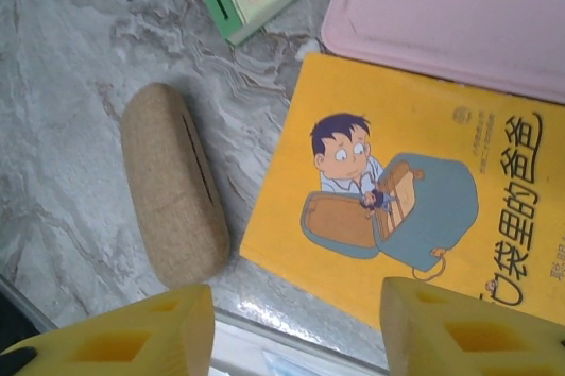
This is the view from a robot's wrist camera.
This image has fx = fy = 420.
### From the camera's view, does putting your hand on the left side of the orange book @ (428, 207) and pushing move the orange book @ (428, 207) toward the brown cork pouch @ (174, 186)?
No.

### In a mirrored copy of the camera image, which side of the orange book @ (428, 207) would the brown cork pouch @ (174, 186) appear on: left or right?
Right.

